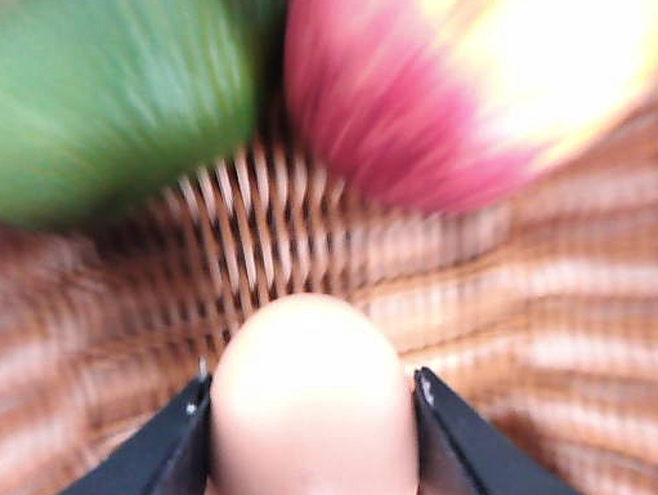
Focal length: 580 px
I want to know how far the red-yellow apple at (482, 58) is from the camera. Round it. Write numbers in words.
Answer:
eleven centimetres
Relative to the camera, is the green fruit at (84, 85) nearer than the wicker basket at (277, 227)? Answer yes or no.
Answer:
yes
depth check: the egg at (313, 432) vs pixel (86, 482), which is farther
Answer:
the egg at (313, 432)
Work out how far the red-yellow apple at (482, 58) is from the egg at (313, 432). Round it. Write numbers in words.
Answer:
seven centimetres
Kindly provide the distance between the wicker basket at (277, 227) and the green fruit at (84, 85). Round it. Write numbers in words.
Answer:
seven centimetres
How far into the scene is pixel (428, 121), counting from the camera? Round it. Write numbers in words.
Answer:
eleven centimetres
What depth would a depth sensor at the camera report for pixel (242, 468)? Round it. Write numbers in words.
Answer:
eleven centimetres
